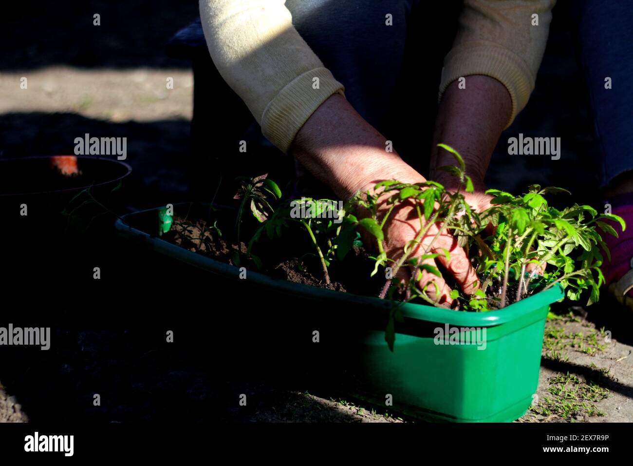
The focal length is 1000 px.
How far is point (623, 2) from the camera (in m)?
1.291
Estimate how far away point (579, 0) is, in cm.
136.4
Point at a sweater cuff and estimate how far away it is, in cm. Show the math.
Pixel: (492, 68)
Edge pixels: (447, 54), (533, 86)
Size in the image = √((533 - 447)² + (86 - 54)²) = 92 px
Real size ≈ 11.0 cm
Distance = focal length · real size / size in the image = 1000 · 11.0 / 92 = 119.6 cm
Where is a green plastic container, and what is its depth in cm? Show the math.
Pixel: (417, 345)
Edge pixels: (119, 234), (537, 383)
Size in the image = √((537 - 119)² + (383 - 234)²) = 444 px
Real size ≈ 44.0 cm
Distance = focal length · real size / size in the image = 1000 · 44.0 / 444 = 99.1 cm
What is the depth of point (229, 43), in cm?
109.5
